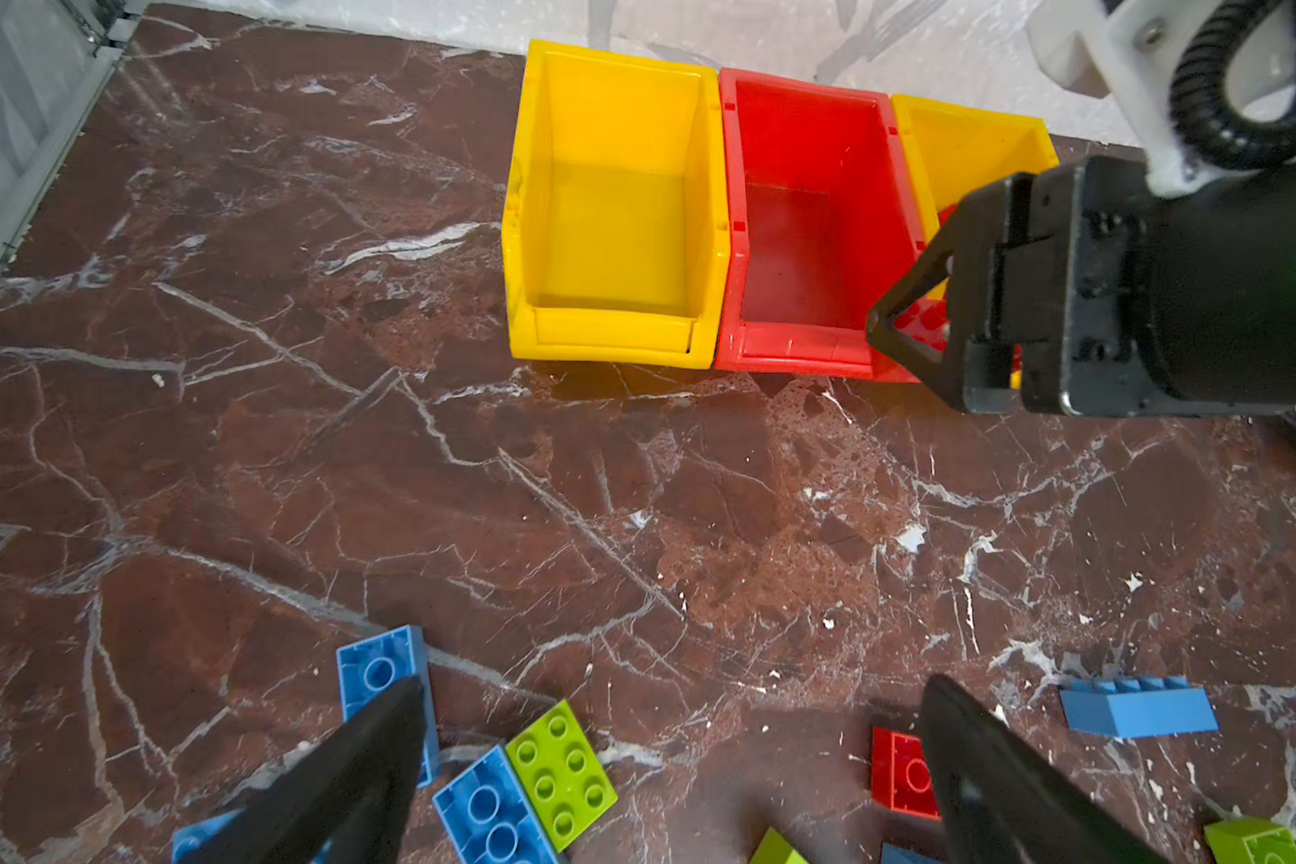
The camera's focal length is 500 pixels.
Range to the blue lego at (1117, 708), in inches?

approximately 10.6 in

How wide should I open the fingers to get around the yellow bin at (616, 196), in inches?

approximately 4.7 in

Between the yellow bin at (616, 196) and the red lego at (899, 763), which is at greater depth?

the yellow bin

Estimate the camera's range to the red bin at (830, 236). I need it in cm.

approximately 39.2 cm

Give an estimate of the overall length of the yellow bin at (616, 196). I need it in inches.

approximately 7.2 in

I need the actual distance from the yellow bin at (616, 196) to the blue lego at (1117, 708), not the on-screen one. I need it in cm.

approximately 42.5 cm

